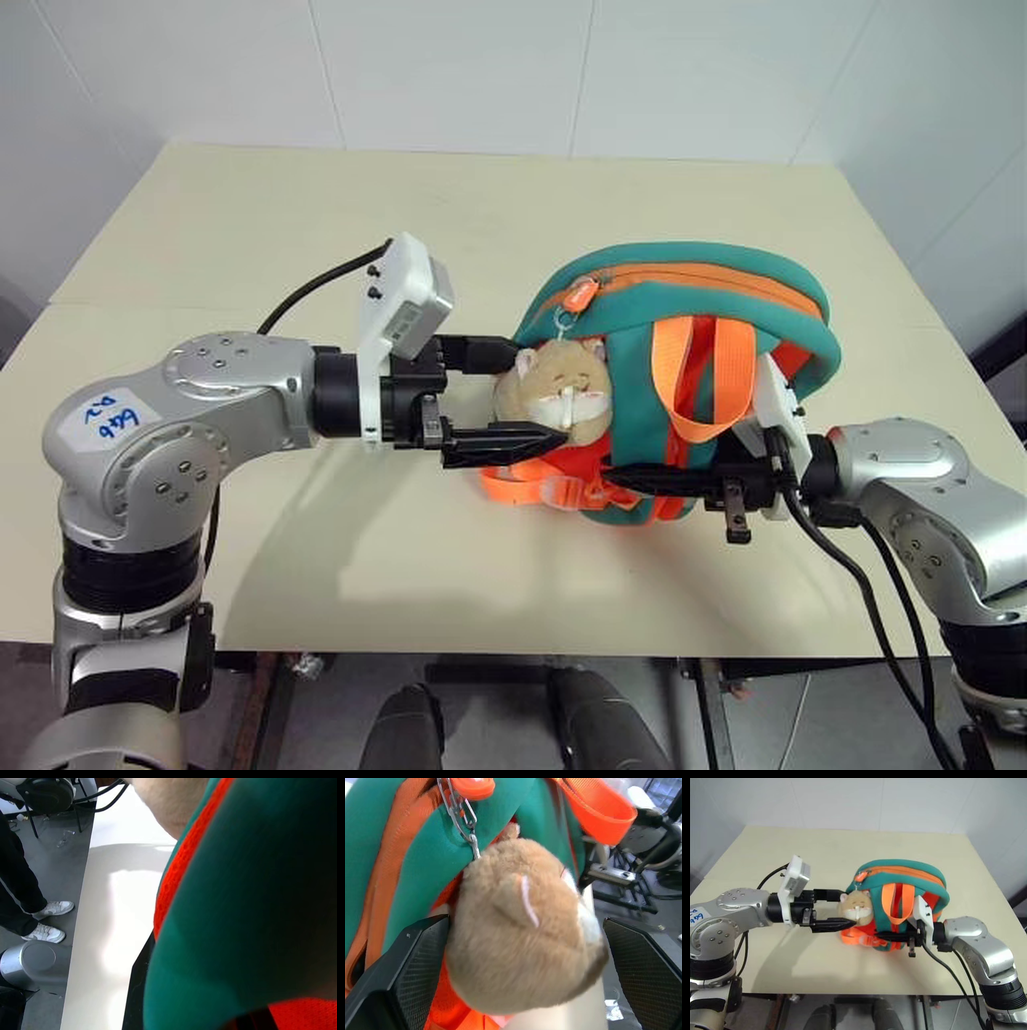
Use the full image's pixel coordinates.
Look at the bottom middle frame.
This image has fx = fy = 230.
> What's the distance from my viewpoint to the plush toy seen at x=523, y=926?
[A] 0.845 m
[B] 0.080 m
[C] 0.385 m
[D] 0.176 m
[B]
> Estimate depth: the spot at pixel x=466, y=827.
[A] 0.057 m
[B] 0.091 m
[B]
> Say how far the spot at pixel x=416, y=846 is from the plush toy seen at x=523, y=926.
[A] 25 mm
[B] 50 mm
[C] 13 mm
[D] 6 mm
[B]
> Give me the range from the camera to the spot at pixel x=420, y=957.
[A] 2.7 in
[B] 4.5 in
[A]
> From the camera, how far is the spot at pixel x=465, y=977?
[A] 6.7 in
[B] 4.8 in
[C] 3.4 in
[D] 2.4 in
[C]
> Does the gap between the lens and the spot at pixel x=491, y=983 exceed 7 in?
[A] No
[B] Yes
[A]
